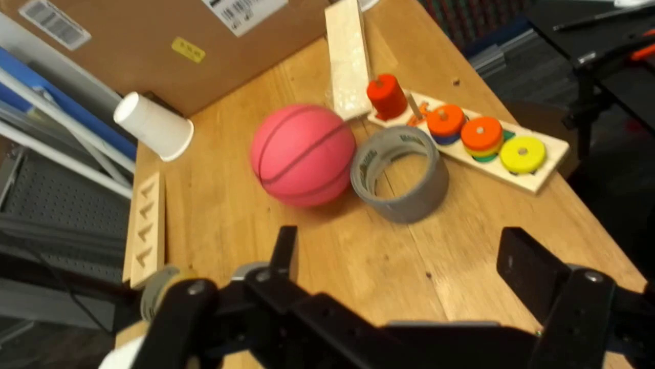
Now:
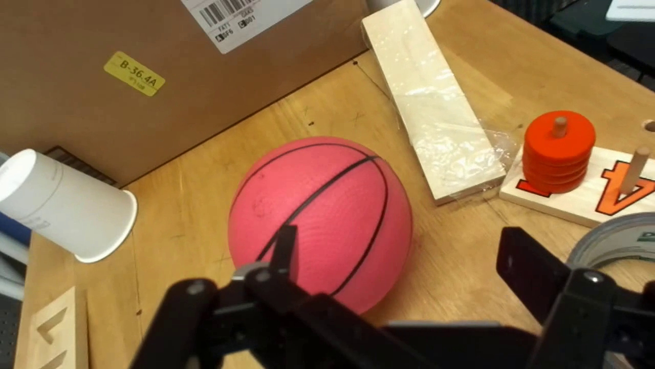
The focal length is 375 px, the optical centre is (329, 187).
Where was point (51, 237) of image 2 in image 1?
[147, 143]
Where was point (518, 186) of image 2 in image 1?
[375, 116]
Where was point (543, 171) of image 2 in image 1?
[376, 106]
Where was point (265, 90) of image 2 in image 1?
[267, 57]
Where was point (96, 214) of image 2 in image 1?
[170, 132]
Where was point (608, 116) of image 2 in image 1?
[438, 76]
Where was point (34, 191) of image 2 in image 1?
[138, 116]
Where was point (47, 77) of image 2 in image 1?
[143, 51]
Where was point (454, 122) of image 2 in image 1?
[355, 79]
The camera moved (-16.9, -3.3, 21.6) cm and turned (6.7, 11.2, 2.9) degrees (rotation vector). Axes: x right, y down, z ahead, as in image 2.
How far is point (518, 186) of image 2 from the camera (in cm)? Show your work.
In image 1: (375, 116)
Lens distortion: small
Without the rotation = (375, 116) rotated by (-6.7, -11.2, -2.9) degrees = (299, 161)
Parallax in x = 299 - 518 = -219 px
Pixels from centre = 299 - 329 = -30 px
Depth = (focal length × move right - pixels from centre × move ahead) / parallax = (375 × (-16.9) - (-30) × 21.6) / (-219) = (-6337.5 - (-648)) / (-219) = -5689.5 / (-219) = 26.0 cm
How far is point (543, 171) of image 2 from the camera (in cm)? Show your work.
In image 1: (376, 106)
Lens distortion: small
Without the rotation = (376, 106) rotated by (-6.7, -11.2, -2.9) degrees = (299, 151)
Parallax in x = 299 - 543 = -244 px
Pixels from centre = 299 - 329 = -30 px
Depth = (focal length × move right - pixels from centre × move ahead) / parallax = (375 × (-16.9) - (-30) × 21.6) / (-244) = (-6337.5 - (-648)) / (-244) = -5689.5 / (-244) = 23.3 cm
